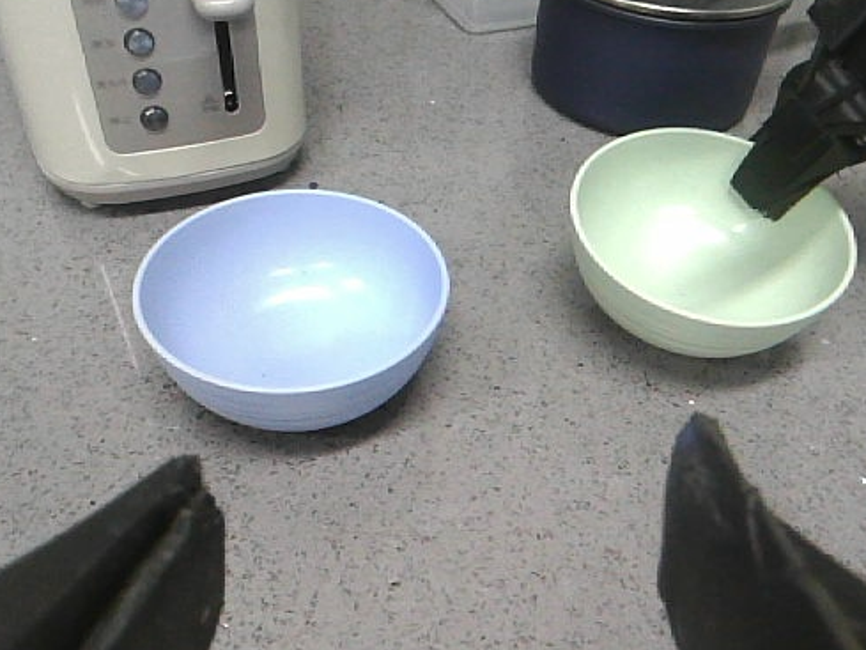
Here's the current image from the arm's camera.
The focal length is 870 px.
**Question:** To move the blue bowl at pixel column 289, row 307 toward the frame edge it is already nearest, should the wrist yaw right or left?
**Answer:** right

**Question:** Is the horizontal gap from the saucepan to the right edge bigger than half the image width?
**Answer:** no

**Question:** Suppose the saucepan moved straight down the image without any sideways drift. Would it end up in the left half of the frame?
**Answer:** no

